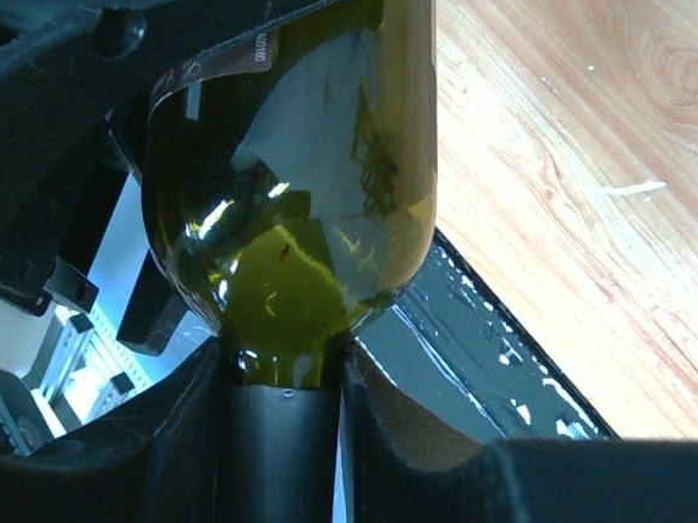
(1) is the label close enough for the fingertips if they can only reach 10 cm?
Solution: Yes
(2) Assuming the label stays put, should the bottle be carried down or up in the picture to reach it?
Solution: Up
